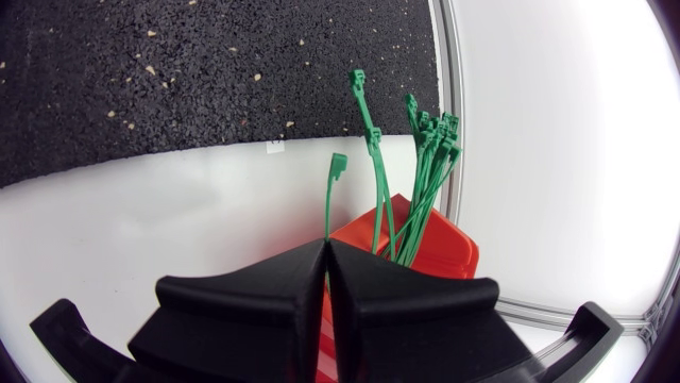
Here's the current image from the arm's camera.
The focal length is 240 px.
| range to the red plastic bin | 7.3 inches. |
